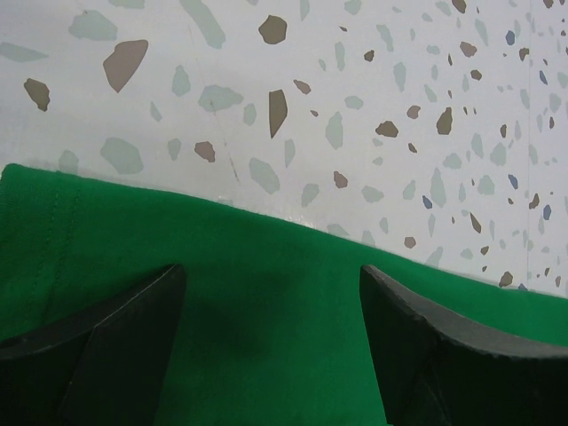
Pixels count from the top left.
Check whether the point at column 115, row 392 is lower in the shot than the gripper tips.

yes

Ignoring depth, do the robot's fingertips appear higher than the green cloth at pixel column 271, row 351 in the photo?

yes

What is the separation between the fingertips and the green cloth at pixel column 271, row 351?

0.045 m

